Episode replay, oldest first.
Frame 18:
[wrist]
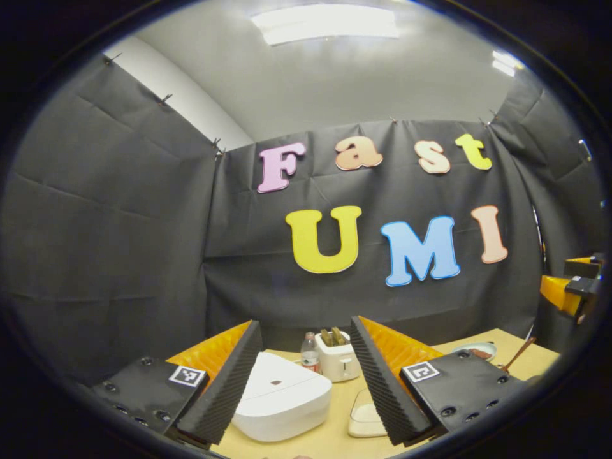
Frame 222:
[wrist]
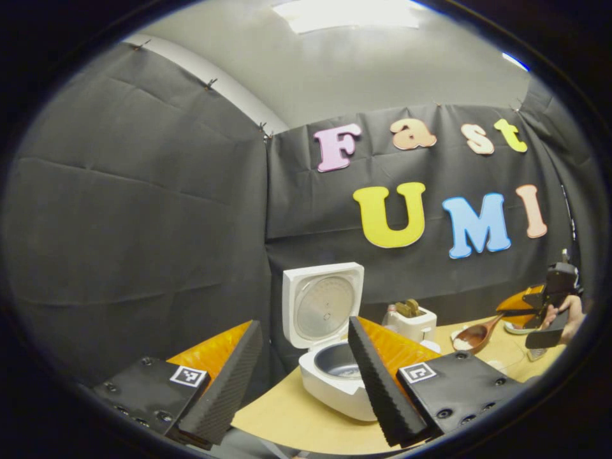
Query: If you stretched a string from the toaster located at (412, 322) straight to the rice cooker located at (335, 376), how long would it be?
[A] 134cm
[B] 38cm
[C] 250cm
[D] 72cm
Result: [B] 38cm
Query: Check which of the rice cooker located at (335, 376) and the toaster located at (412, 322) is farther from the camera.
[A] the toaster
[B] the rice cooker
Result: [A] the toaster
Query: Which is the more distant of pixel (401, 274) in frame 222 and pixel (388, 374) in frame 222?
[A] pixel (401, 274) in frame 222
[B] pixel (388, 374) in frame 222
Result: [A] pixel (401, 274) in frame 222
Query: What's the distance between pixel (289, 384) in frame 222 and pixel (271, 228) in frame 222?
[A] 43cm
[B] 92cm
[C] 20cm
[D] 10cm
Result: [B] 92cm
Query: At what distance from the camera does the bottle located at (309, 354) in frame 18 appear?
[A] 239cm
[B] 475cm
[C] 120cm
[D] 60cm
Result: [D] 60cm
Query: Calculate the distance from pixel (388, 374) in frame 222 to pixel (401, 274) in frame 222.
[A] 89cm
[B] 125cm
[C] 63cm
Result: [A] 89cm
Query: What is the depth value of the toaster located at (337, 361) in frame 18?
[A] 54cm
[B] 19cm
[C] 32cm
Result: [A] 54cm
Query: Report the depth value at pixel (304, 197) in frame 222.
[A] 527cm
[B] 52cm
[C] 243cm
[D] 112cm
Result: [D] 112cm
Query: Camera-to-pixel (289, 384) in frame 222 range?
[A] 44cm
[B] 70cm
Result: [A] 44cm
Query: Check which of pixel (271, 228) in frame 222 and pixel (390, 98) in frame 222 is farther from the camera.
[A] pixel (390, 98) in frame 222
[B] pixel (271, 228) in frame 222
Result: [A] pixel (390, 98) in frame 222
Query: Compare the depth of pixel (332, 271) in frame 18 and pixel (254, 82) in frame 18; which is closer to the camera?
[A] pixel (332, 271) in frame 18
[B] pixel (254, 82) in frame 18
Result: [A] pixel (332, 271) in frame 18
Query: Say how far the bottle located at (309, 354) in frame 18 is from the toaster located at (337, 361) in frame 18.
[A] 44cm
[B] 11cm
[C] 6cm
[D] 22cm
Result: [B] 11cm
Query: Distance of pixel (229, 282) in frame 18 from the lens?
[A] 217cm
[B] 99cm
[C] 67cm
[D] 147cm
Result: [B] 99cm
